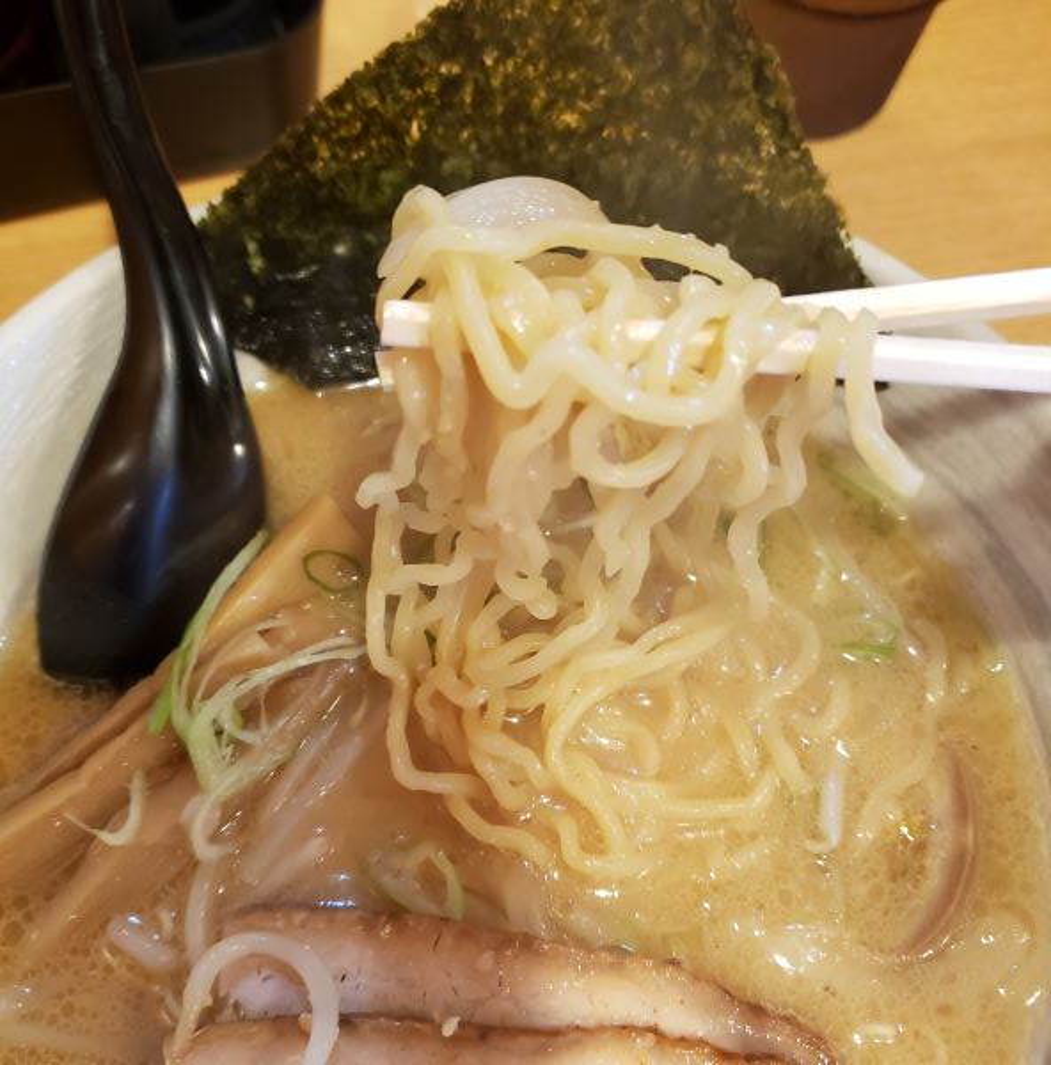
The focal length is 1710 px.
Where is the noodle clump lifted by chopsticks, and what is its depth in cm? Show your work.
Position in the image: (588, 520)
Edge pixels: (583, 872), (593, 206)
Span in the image = sqrt((593 - 583)^2 + (872 - 206)^2) = 666 px
True span ≈ 10.5 cm
Distance from the camera = focal length * true span / span in the image = 1710 * 10.5 / 666 = 27.0 cm
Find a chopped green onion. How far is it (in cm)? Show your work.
Position in the image: (221, 707)
Edge pixels: (206, 792), (263, 536)
Span in the image = sqrt((263 - 206)^2 + (792 - 536)^2) = 262 px
True span ≈ 4.3 cm
Distance from the camera = focal length * true span / span in the image = 1710 * 4.3 / 262 = 28.1 cm
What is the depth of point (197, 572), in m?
0.304
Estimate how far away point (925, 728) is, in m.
0.307
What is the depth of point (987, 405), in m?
0.314
